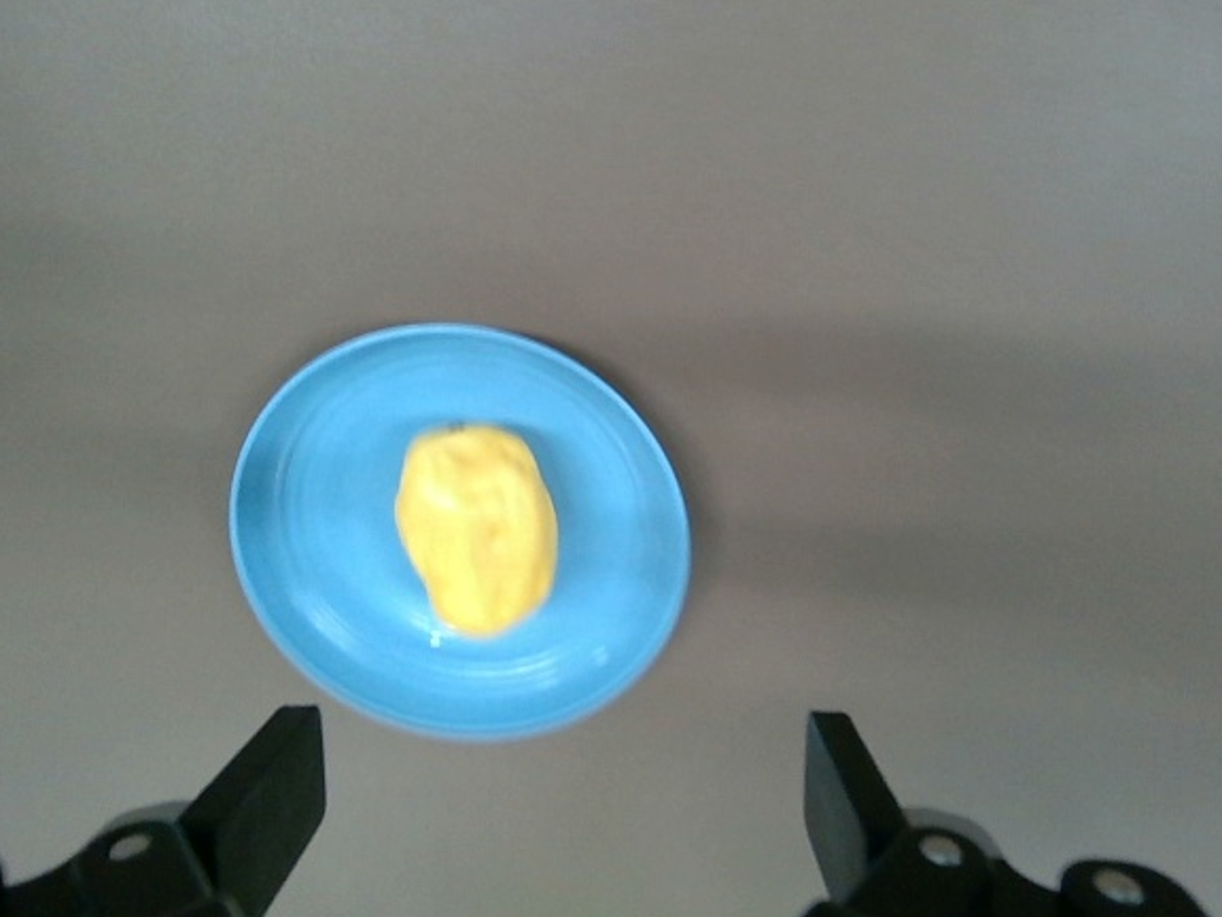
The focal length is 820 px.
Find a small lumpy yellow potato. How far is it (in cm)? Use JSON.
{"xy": [474, 502], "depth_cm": 31.2}
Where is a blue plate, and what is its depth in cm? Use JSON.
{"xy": [327, 574], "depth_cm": 37.3}
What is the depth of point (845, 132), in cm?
31.4
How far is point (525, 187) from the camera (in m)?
0.322
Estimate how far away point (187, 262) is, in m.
0.334
